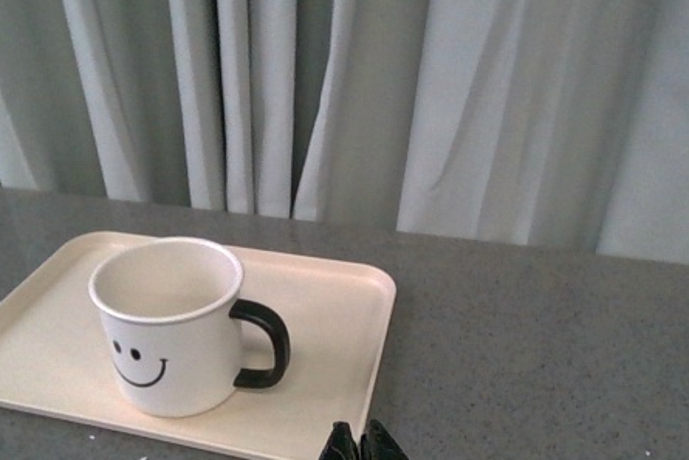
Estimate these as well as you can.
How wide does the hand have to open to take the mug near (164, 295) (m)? 0.090 m wide.
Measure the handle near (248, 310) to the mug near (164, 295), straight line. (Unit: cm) Roughly 8.6 cm.
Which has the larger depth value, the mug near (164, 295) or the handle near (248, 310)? The mug, by depth.
